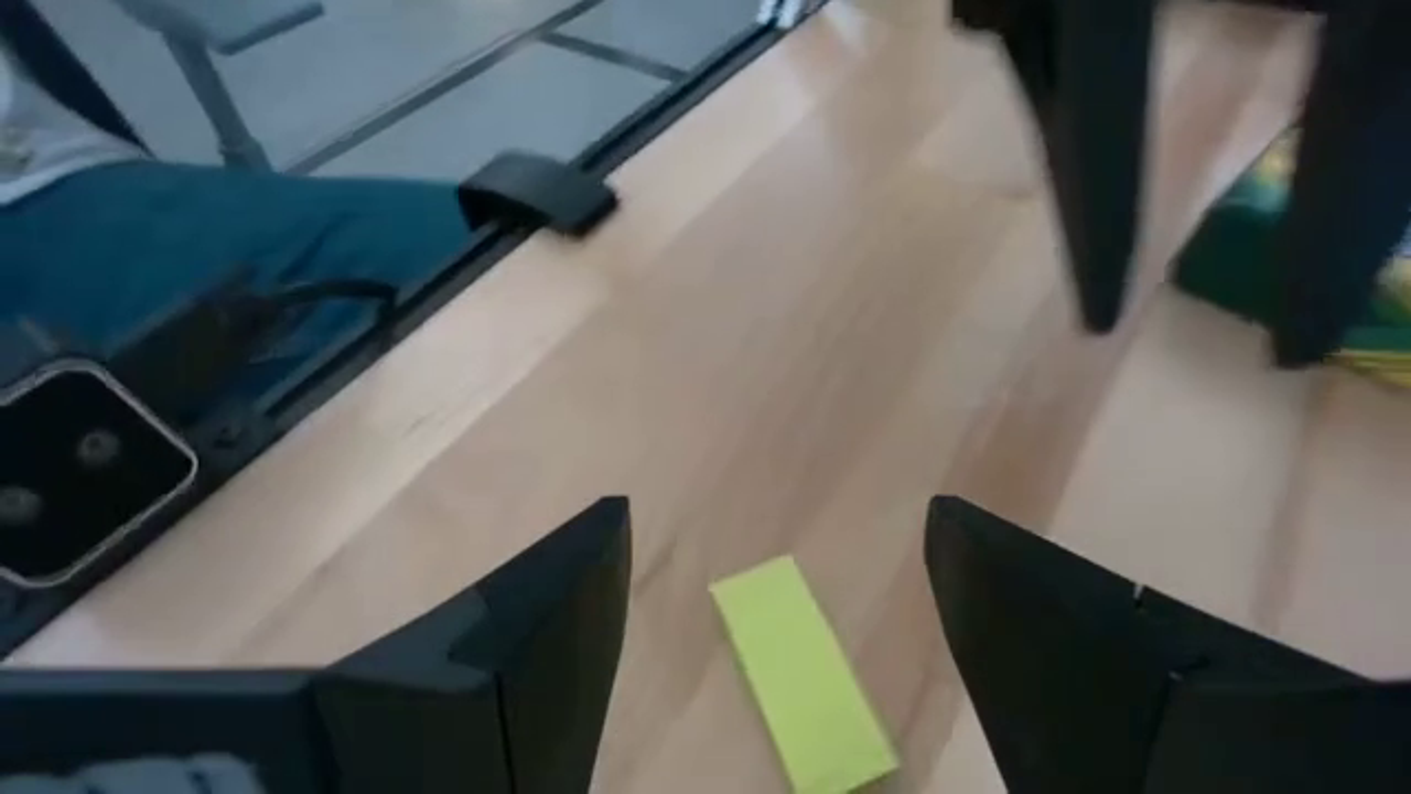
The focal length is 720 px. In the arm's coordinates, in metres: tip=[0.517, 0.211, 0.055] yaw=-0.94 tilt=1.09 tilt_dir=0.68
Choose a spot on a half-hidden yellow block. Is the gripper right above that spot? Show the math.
Half-hidden yellow block: pixel (821, 717)
Where the gripper would land: (780, 652)
Offset right in the image ~ 0.006 m
Offset up in the image ~ -0.013 m
Image right, in the arm's axes = (cos(yaw), sin(yaw)) = (cos(-0.94), sin(-0.94)) = (0.590, -0.808)
Image up, in the arm's axes = (-sin(yaw), cos(yaw)) = (0.808, 0.590)
Move = offset right * image right + offset up * image up = 0.006 * (0.590, -0.808) + (-0.013) * (0.808, 0.590) = (-0.007, -0.013) m
Goal = tip + move = (0.517, 0.211) + (-0.007, -0.013) = (0.510, 0.198) m
Distance to move = sqrt((-0.007)**2 + (-0.013)**2) = 0.015 m
Lined up (within 0.02 m)? 0.015 < 0.02, so yes
